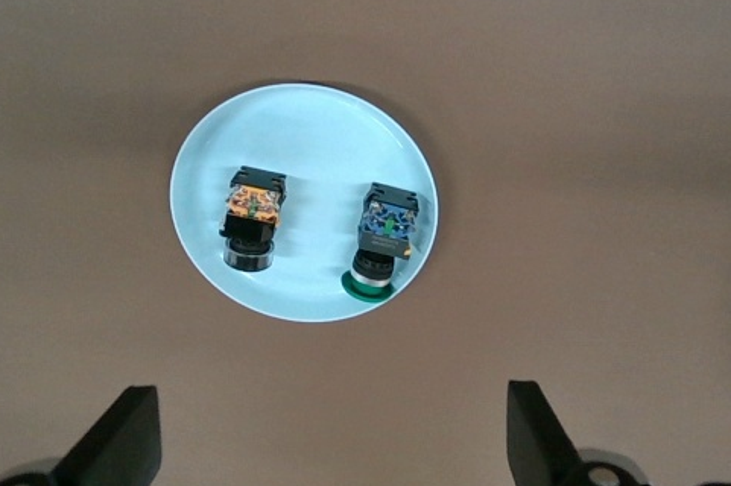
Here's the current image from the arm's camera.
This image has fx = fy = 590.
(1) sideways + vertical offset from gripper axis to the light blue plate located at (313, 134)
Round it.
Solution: left by 0.03 m / up by 0.07 m
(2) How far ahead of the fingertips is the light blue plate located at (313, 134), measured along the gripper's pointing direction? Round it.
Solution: 0.24 m
